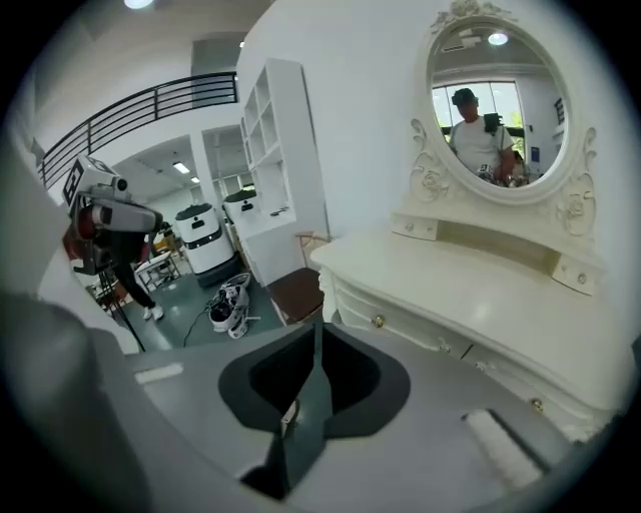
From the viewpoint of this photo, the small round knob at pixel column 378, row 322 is 0.4 m away.
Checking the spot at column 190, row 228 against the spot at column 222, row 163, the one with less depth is the spot at column 190, row 228.
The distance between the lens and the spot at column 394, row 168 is 0.6 m.
